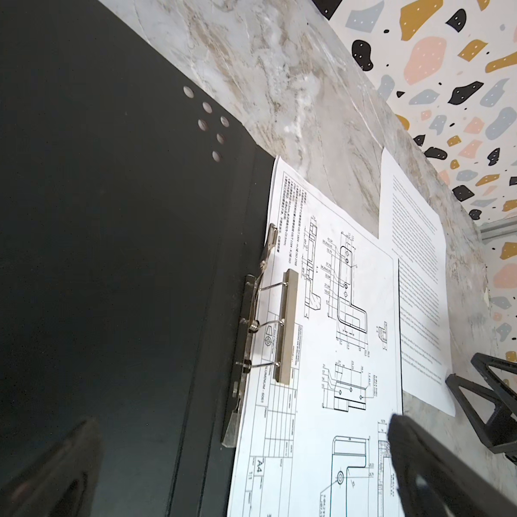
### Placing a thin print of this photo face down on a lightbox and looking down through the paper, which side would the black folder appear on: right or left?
right

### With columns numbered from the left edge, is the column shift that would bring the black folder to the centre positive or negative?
positive

